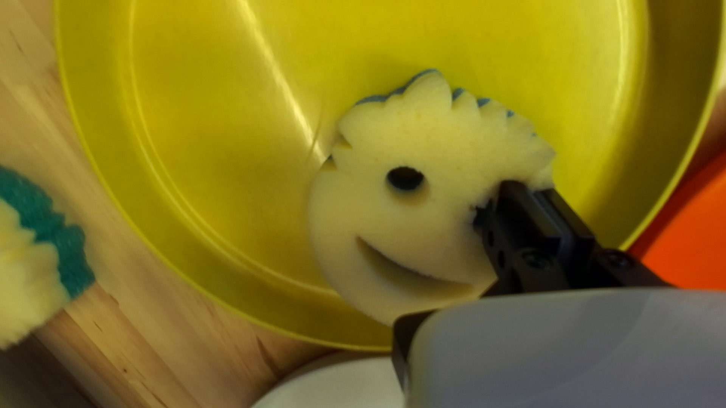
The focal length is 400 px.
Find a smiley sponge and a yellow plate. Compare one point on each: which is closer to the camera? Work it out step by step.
Smiley sponge: pixel (429, 147), depth ≈ 15.0 cm
Yellow plate: pixel (213, 82), depth ≈ 18.1 cm
Depths: 15.0 < 18.1
Answer: smiley sponge
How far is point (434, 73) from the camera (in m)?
0.146
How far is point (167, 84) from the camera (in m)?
0.183
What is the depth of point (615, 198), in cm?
17.9
